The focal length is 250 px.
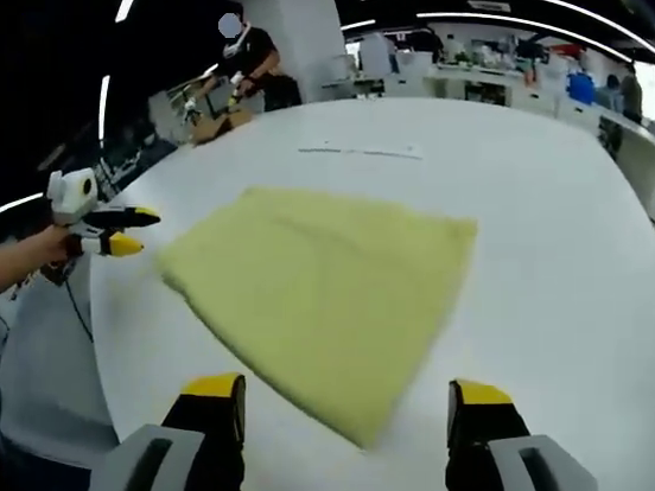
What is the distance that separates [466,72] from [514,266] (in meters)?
2.588

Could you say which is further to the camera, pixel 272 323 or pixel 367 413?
pixel 272 323

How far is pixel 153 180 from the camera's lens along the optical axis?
91.8 cm

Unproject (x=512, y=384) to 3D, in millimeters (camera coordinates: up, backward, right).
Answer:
(-91, -114, 121)

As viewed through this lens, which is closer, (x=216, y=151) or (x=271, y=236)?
(x=271, y=236)

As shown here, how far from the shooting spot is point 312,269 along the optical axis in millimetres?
238

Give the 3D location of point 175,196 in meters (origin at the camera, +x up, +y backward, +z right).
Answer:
(0.139, -0.586, -0.415)

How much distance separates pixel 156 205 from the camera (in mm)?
600

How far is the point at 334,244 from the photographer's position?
0.843 ft

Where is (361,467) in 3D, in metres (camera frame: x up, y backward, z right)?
(-0.133, -0.106, 0.018)

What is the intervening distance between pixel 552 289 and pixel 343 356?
187 millimetres

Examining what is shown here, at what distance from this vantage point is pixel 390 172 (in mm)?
352

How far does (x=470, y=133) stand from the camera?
41.6cm

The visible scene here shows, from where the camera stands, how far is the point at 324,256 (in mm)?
247

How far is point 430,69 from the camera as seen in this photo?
1.765m

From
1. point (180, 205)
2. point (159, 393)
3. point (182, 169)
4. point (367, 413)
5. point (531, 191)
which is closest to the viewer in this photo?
point (367, 413)

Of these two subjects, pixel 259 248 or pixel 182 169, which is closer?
pixel 259 248

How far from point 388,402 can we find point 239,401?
10.0 centimetres

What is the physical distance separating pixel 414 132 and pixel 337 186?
0.254m

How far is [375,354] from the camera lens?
0.163 meters

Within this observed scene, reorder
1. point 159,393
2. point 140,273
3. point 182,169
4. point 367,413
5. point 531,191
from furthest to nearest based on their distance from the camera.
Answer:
point 182,169 > point 140,273 > point 531,191 > point 159,393 > point 367,413

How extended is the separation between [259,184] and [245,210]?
0.095m

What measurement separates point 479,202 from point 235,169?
1.744 feet
